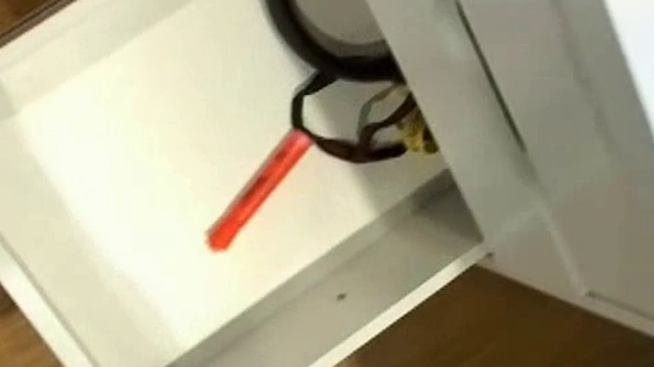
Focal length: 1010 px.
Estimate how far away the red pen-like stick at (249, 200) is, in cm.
82.7
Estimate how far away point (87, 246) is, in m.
0.795
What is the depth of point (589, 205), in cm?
59.1
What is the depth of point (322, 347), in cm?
76.9
